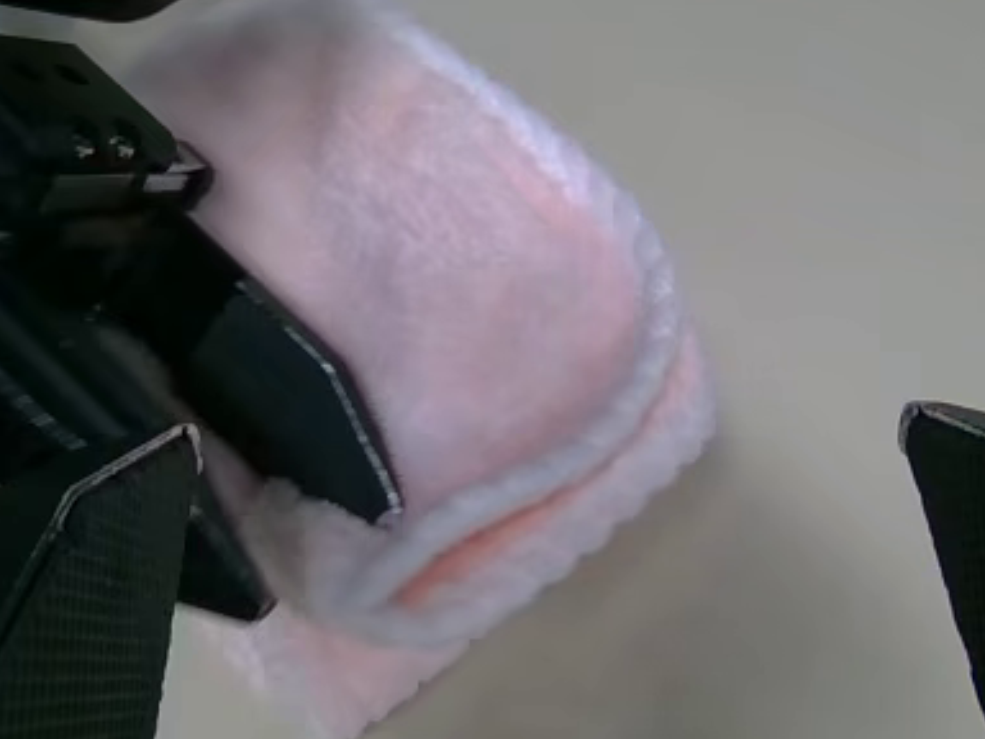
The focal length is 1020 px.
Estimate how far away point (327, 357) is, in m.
0.175
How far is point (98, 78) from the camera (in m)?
0.173
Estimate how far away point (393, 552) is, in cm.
17.9
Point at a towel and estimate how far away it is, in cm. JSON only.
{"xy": [488, 283], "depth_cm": 19.7}
